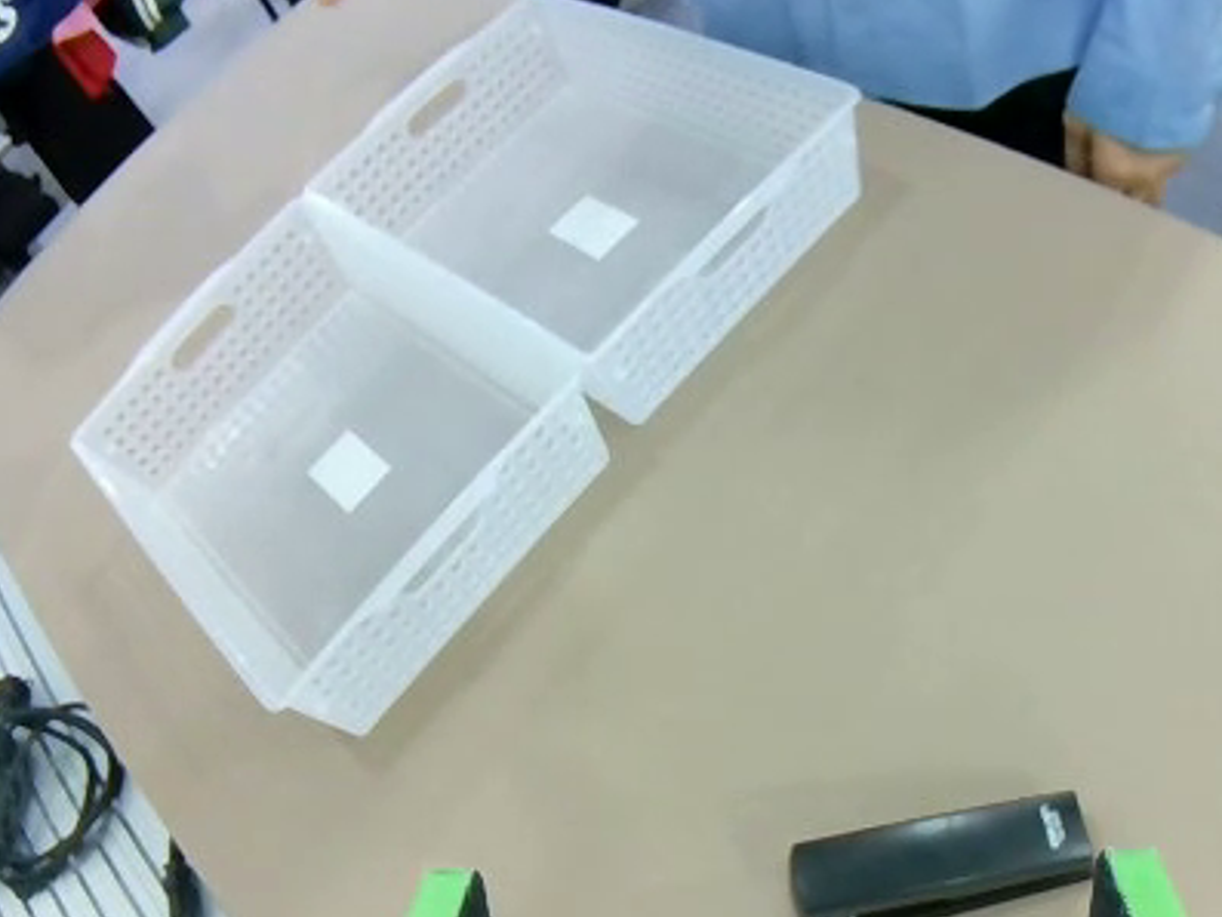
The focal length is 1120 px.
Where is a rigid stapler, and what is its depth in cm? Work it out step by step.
Position in the image: (946, 866)
Endpoints: (791, 900), (1083, 827)
Apparent size = sqrt((1083 - 791)^2 + (900 - 827)^2) = 301 px
Real size: about 11.4 cm
Depth = focal length * real size / apparent size = 1120 * 11.4 / 301 = 42.4 cm
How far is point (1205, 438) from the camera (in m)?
0.499
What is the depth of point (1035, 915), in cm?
42.4
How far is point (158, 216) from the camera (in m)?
0.812
